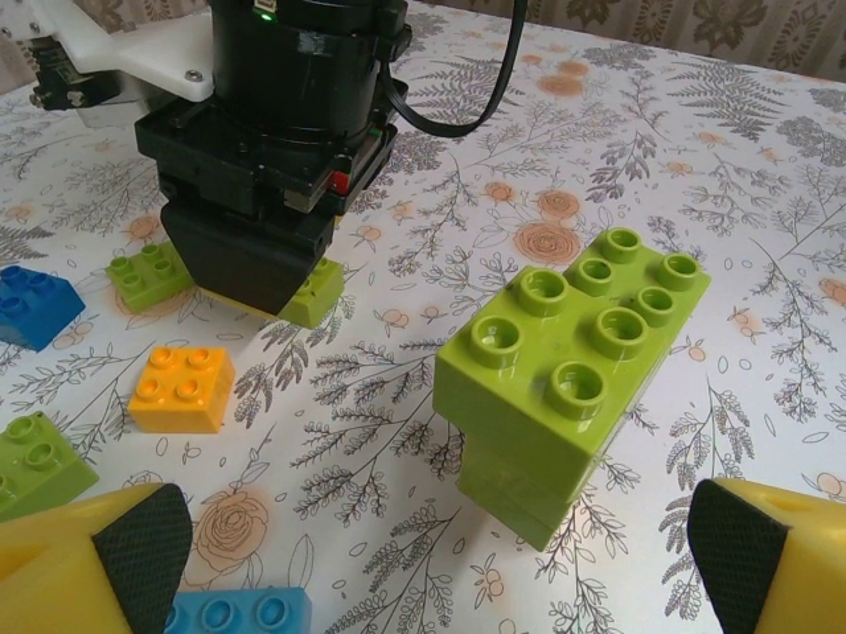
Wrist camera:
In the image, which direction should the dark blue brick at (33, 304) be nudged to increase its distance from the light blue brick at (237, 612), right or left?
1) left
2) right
1
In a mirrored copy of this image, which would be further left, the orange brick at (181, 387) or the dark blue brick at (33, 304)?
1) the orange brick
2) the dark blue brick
1
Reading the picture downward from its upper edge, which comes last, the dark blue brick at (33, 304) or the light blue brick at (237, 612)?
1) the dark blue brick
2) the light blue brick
2
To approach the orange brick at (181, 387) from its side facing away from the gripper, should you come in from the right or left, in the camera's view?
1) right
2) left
2
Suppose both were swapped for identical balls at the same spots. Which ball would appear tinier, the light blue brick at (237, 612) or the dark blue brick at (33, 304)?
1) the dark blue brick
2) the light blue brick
1
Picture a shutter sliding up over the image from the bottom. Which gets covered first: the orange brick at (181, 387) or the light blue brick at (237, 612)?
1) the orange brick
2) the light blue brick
2
